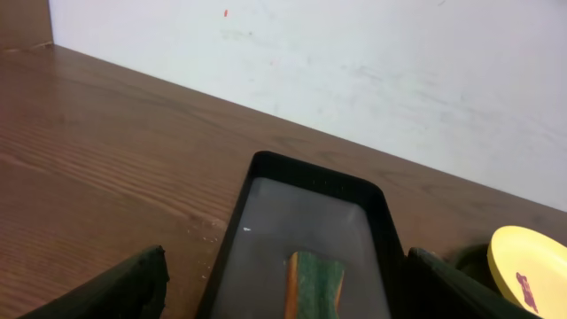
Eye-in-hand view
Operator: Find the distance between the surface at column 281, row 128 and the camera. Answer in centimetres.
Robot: 57.4 cm
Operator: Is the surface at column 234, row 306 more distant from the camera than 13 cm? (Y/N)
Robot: Y
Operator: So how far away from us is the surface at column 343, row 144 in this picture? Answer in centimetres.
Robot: 59.3 cm
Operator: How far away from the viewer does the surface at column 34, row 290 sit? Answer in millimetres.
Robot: 217 mm
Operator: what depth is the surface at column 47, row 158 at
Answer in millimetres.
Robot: 331 mm
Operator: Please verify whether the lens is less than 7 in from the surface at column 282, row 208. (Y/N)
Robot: N
